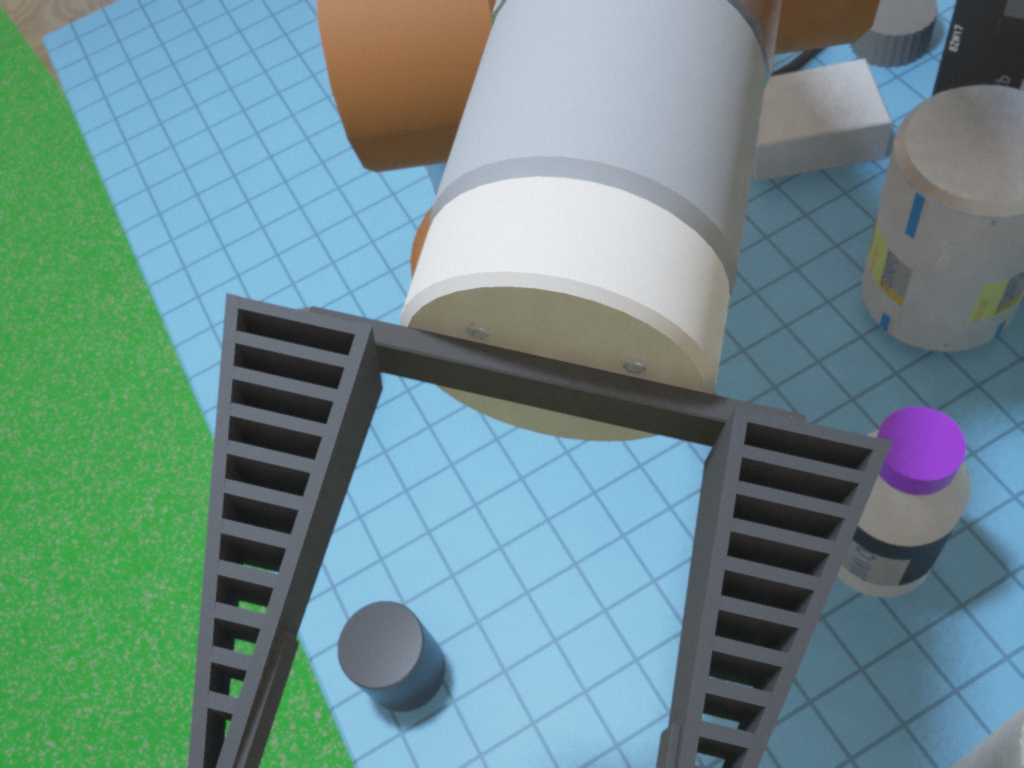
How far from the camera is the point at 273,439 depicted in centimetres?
20.6

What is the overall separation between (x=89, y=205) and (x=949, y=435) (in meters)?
1.867

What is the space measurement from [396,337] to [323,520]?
0.042m

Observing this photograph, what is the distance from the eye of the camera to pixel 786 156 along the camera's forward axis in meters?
0.545

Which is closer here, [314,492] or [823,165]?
[314,492]

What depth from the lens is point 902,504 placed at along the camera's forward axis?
0.365 metres

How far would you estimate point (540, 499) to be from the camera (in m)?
0.483

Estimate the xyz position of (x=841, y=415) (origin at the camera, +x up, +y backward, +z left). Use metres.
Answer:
(-0.015, -0.479, -0.160)

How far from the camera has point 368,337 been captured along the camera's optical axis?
207 millimetres

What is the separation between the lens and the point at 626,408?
0.215 m

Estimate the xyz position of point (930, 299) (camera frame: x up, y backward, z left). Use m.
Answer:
(0.039, -0.453, -0.192)

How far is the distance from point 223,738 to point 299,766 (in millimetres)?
1209

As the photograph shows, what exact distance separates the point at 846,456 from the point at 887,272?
0.945ft

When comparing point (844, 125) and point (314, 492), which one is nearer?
point (314, 492)

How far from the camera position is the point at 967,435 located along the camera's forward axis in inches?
18.25

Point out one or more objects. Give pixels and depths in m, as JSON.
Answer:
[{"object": "cylinder", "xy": [391, 656], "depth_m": 0.411}, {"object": "can", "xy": [951, 222], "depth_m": 0.408}]

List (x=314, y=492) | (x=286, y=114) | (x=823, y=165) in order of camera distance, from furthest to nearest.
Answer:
(x=286, y=114) → (x=823, y=165) → (x=314, y=492)

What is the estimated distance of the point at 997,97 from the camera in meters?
0.423
